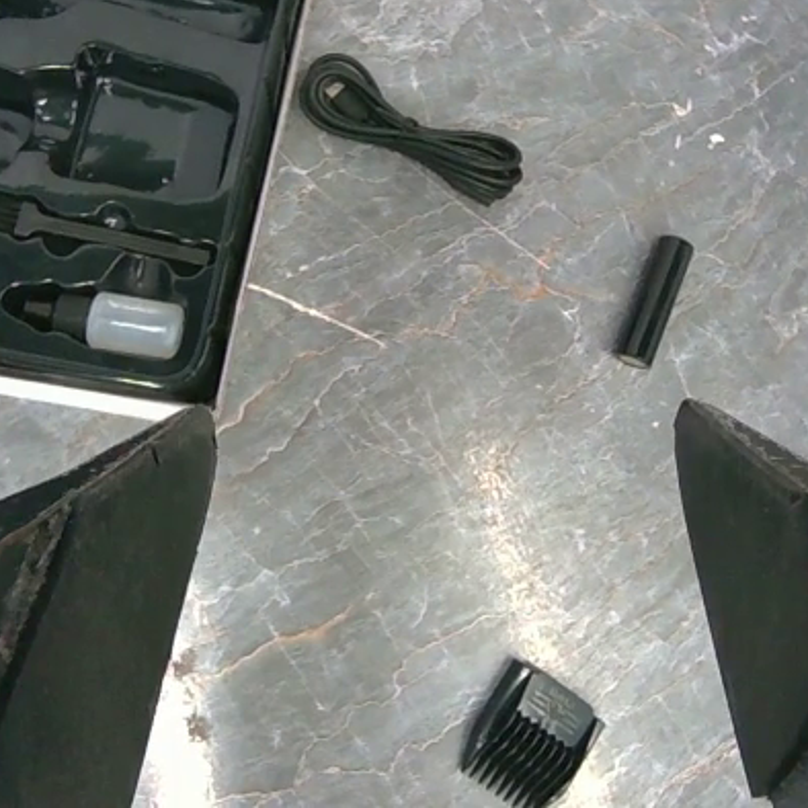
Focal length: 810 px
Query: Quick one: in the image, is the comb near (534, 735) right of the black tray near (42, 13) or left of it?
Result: right
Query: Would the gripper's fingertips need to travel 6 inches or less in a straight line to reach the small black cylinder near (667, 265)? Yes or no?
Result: no
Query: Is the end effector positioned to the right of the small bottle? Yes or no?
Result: yes
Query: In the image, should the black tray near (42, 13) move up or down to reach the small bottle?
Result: down
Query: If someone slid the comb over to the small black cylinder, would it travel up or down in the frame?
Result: up
